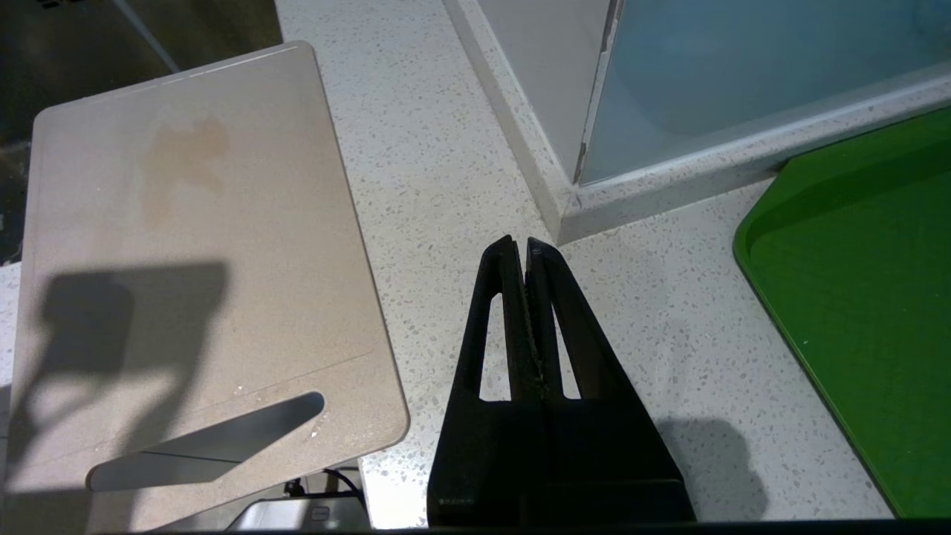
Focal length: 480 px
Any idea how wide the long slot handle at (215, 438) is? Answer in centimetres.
roughly 3.2 cm
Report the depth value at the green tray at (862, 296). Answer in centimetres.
Estimated at 31.7 cm.
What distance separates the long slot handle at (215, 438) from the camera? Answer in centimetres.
Depth: 29.6 cm.
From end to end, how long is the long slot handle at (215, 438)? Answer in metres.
It comes to about 0.131 m.
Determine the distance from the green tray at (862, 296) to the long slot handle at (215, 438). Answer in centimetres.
Roughly 43.0 cm in a straight line.
